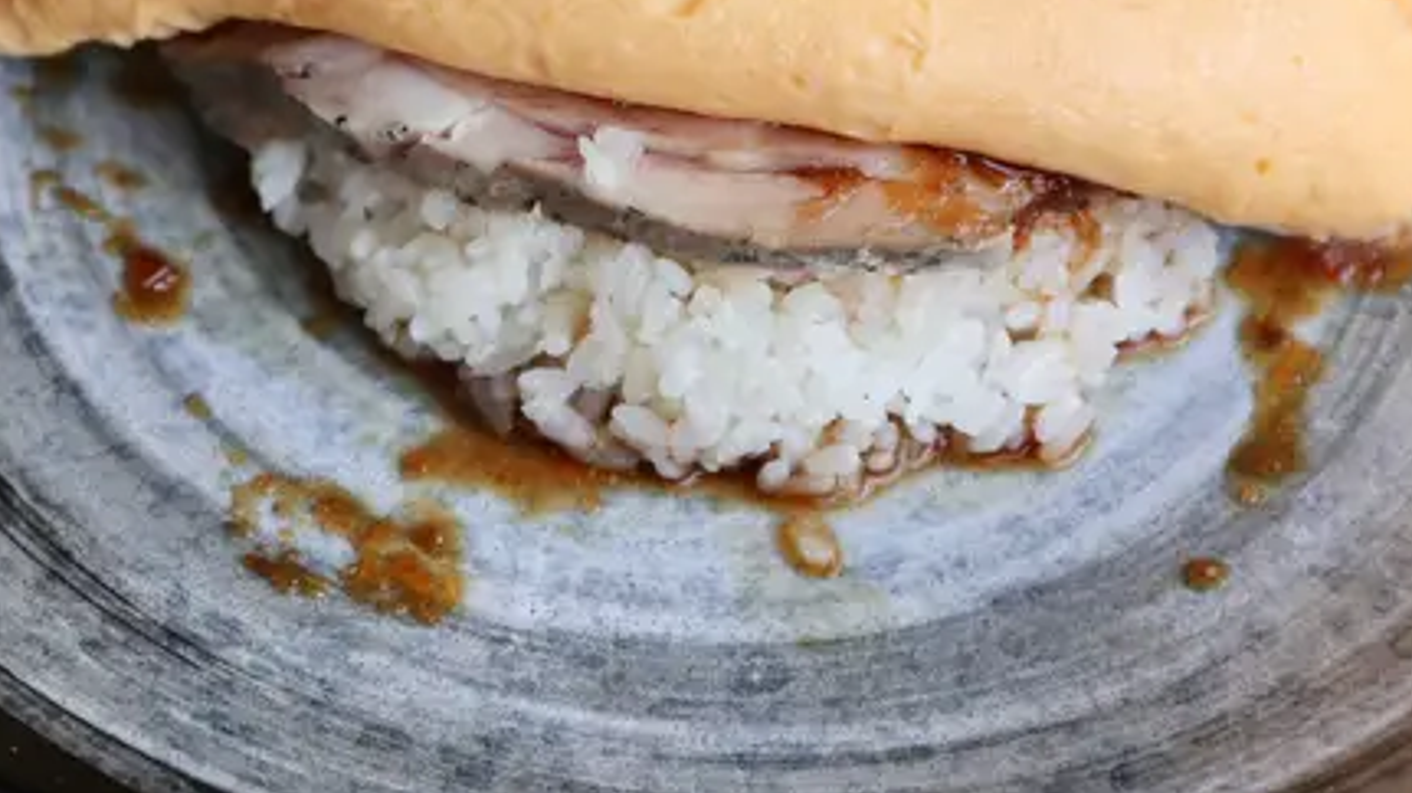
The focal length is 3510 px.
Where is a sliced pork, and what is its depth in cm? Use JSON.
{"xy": [617, 155], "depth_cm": 37.0}
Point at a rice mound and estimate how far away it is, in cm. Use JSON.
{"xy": [745, 326], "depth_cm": 38.0}
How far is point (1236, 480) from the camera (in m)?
0.37
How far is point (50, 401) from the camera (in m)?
0.36
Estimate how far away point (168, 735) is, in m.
0.33
